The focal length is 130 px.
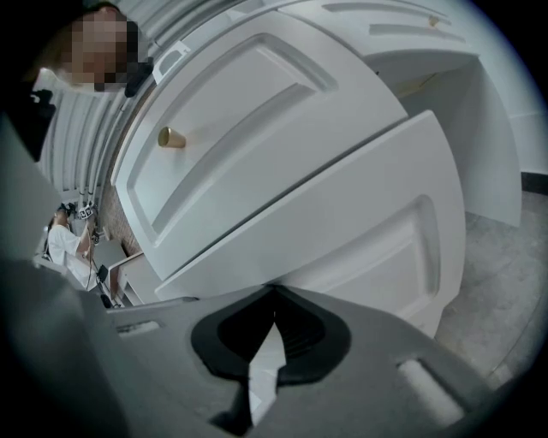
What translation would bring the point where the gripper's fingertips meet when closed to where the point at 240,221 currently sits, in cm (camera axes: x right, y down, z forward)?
(-2.3, -5.2, 0.5)

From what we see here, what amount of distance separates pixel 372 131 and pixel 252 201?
0.369 ft

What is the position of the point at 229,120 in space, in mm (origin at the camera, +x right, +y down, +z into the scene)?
(-40, -87, 93)

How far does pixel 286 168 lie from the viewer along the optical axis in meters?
0.10

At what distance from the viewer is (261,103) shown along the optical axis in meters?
0.09

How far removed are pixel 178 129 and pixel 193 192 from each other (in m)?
0.07

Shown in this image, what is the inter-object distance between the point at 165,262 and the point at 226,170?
161 millimetres

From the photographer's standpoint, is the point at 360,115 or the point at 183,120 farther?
the point at 183,120

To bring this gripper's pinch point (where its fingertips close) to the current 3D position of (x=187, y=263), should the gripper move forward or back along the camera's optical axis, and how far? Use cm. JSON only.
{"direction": "forward", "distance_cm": 3.2}

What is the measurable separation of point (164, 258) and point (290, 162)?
20.3 cm

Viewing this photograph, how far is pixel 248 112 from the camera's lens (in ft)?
0.29

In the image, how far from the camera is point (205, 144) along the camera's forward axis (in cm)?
10.1

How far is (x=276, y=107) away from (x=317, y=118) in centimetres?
3.4

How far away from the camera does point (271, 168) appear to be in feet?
0.32

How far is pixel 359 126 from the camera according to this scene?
76mm

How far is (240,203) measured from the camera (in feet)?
0.35

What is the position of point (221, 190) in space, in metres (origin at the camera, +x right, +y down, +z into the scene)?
(-0.047, -0.027, 0.109)

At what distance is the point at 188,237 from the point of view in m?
0.13

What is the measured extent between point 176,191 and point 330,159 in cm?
15.1

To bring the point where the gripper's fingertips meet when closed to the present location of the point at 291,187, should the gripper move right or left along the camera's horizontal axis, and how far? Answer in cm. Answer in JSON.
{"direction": "right", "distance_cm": 2.0}

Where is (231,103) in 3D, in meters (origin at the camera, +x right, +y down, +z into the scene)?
(-0.038, -0.104, 0.089)

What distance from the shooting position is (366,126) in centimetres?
7.5

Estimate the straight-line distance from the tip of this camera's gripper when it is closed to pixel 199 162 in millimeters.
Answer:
126
